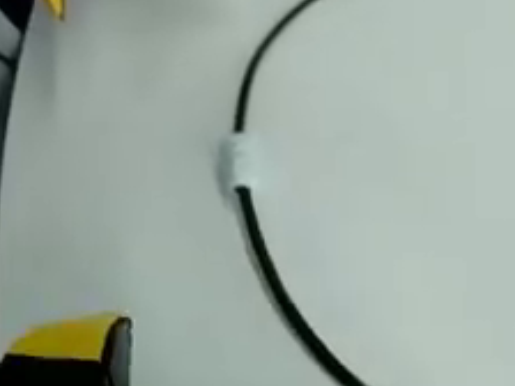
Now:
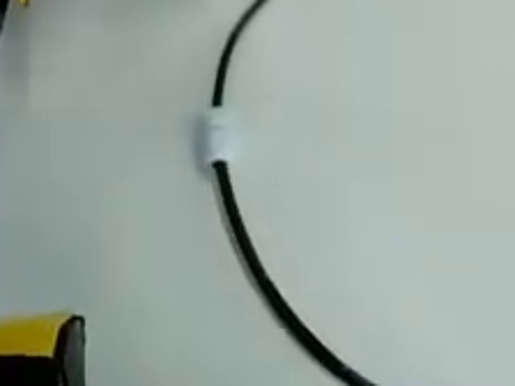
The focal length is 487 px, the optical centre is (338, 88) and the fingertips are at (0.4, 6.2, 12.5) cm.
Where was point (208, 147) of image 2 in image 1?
[231, 173]
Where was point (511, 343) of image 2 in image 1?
out of view
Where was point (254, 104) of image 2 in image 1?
[276, 128]
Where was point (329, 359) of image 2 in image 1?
[349, 379]
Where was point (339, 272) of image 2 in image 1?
[358, 295]
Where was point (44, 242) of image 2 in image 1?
[69, 260]
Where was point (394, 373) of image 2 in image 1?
out of view
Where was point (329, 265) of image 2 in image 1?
[349, 288]
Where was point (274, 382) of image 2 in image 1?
out of view
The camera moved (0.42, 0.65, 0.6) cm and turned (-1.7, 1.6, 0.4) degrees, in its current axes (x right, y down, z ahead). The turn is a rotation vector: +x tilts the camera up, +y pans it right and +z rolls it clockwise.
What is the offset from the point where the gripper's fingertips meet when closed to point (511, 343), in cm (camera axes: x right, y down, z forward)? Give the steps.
In image 1: out of view, so can't triangulate
Estimated depth ~ 18.3 cm
Right of the camera ~ 7.6 cm
Down from the camera ~ 11.2 cm
From the fingertips = (right, down, depth) - fingertips = (7.6, 11.2, 18.3) - (0.4, 6.2, 12.5) = (7.2, 5.0, 5.8) cm
Between the fingers? no
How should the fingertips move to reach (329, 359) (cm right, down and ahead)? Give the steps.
In image 1: (349, 379)
Lens distortion: too large to triangulate
Estimated depth ~ 17.7 cm
Right of the camera ~ -0.3 cm
Down from the camera ~ 11.1 cm
From the fingertips = (right, down, depth) - fingertips = (-0.3, 11.1, 17.7) - (0.4, 6.2, 12.5) = (-0.7, 4.9, 5.2) cm
Between the fingers? no
